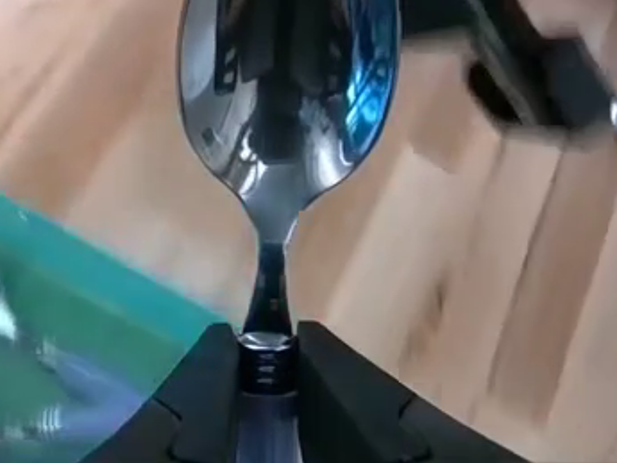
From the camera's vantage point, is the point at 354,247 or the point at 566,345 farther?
the point at 566,345

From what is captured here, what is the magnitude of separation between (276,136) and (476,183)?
248 mm

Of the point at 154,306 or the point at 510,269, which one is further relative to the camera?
the point at 510,269

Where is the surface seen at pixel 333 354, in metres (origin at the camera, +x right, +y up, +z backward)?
(0.004, -0.019, -0.091)

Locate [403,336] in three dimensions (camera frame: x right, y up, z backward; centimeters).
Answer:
(4.4, -5.1, -28.9)

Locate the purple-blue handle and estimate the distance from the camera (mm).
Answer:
(262, 435), 93 mm

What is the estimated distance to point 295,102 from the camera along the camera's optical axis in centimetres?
9.3

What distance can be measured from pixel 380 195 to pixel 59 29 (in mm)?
176

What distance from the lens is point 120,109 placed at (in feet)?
0.87

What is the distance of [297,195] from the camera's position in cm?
9.8

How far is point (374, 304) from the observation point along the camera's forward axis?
0.29 m

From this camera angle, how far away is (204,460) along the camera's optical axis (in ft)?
0.19

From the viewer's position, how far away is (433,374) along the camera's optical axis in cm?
29.0

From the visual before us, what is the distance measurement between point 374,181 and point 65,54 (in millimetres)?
164

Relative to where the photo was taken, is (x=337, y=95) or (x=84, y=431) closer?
(x=337, y=95)

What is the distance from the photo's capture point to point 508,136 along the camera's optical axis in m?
0.34

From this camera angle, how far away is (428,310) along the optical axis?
0.30m

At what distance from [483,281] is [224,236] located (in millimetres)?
136
